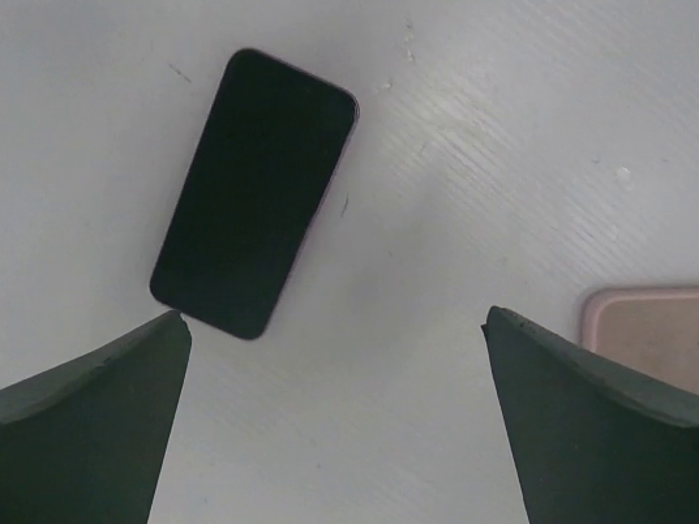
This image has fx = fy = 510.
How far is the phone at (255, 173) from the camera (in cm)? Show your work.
True span ≈ 14.6 cm
Endpoints: (194, 316), (301, 70)
Span in pixels = sqrt((301 - 194)^2 + (316 - 70)^2) = 268 px
Distance = focal length * true span / span in pixels = 510 * 14.6 / 268 = 27.8 cm
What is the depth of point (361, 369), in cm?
29.6
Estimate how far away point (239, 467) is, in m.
0.315
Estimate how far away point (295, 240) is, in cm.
27.6
